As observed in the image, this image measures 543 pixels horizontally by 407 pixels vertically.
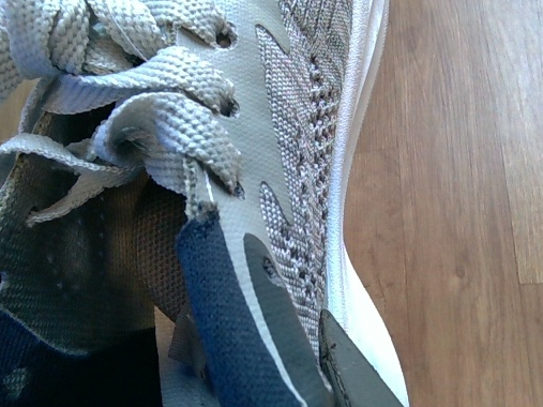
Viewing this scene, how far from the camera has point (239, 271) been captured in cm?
6.7

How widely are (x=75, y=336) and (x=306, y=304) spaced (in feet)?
0.190

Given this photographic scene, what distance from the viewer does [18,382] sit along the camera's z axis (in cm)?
9.1

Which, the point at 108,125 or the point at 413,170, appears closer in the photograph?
the point at 108,125

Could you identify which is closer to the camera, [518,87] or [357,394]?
[357,394]

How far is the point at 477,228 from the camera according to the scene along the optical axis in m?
0.463

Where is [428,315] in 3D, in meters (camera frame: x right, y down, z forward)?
(0.172, 0.122, 0.457)

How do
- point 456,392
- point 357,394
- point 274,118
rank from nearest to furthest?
point 357,394 < point 274,118 < point 456,392

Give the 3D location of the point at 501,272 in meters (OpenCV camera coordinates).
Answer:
(0.241, 0.072, 0.441)

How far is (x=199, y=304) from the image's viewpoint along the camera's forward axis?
6.7 cm

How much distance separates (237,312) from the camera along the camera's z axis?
6.6 centimetres

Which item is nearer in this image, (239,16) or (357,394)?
(357,394)

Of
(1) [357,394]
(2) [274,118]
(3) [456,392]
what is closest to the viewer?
(1) [357,394]

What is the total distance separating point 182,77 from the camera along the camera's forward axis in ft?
0.254

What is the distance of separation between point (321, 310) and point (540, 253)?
0.431m

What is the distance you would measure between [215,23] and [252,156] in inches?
1.25

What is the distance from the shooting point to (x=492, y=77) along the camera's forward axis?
0.503m

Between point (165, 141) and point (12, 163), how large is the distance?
34mm

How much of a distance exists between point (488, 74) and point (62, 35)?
534 mm

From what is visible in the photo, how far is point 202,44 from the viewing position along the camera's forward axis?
0.089 metres

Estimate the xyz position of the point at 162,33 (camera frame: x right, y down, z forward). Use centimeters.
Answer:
(-2.1, -3.3, 8.6)

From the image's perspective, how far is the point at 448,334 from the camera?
1.458 ft

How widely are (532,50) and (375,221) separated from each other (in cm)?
26.1
